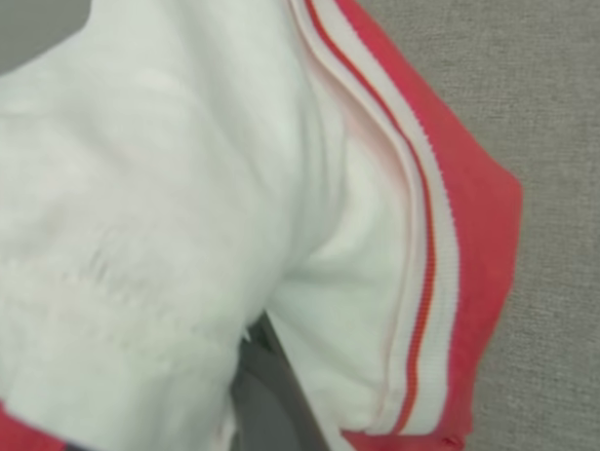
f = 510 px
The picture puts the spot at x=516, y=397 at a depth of 17.2 cm.
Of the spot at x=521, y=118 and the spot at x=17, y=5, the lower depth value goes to the spot at x=521, y=118.
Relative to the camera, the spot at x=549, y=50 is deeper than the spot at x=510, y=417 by 5.6 cm.
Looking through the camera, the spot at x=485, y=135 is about 21.4 cm away.
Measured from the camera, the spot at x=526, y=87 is 22.0 cm away.
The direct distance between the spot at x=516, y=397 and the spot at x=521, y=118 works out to 10.3 cm.
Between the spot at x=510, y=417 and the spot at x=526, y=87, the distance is 12.5 cm.
